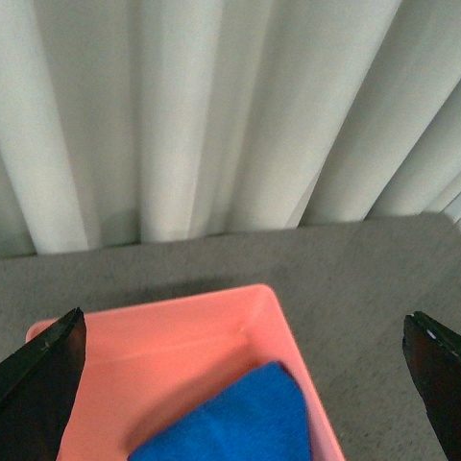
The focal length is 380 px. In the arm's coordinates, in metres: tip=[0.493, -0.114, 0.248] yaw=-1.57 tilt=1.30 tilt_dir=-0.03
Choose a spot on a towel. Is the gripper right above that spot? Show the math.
Towel: at (230, 418)
Going straight down, the gripper lands: below the picture
Error right in the picture: about 0.042 m
Error up in the picture: about 0.073 m
Picture right, in the arm's axes = (cos(yaw), sin(yaw)) = (cos(-1.57), sin(-1.57)) = (0.001, -1.000)
Picture up, in the arm's axes = (-sin(yaw), cos(yaw)) = (1.000, 0.001)
Move = error right * picture right + error up * picture up = 0.042 * (0.001, -1.000) + 0.073 * (1.000, 0.001) = (0.073, -0.042) m
Target = tip + move = (0.493, -0.114) + (0.073, -0.042) = (0.566, -0.156) m
Distance to move = sqrt(0.073^2 + (-0.042)^2) = 0.084 m
Lined up (within 0.02 m)? 0.084 >= 0.02, so no
